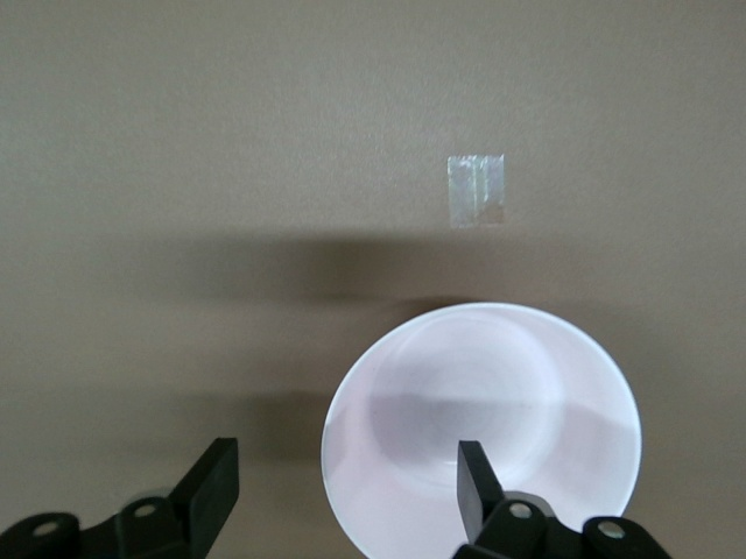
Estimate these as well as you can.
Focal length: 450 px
how far away is the white bowl at (x=501, y=375) from the camera in this shot
(in m)
0.207 metres.

I want to know the distance between the gripper fingertips and the small pale scrap at (x=474, y=175). (in m)
0.125 metres.

Sideways adjustment for the white bowl at (x=501, y=375) (m)?
Right 0.068 metres.

